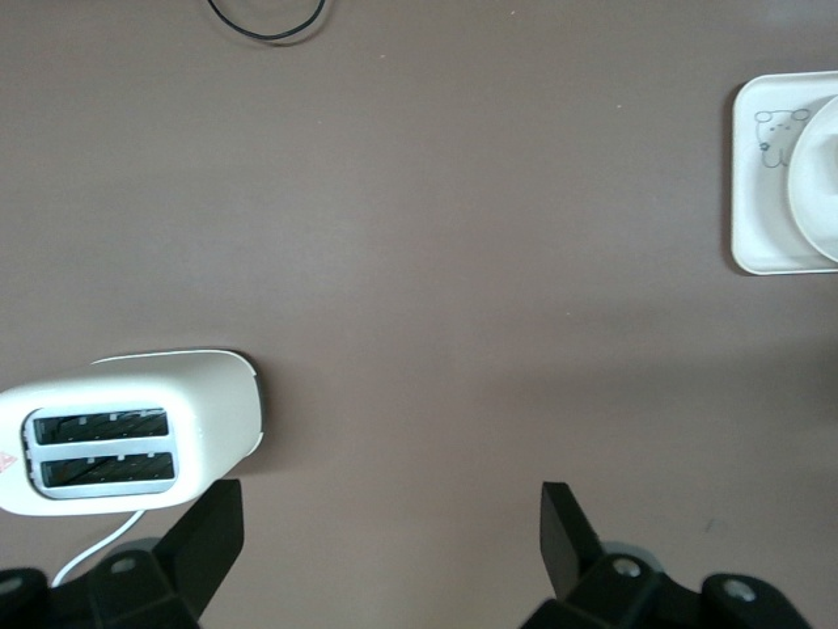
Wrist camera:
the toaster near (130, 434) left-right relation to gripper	Left.
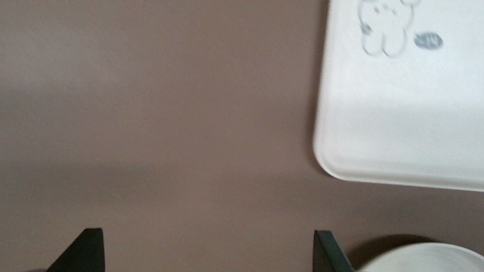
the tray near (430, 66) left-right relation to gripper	Right.
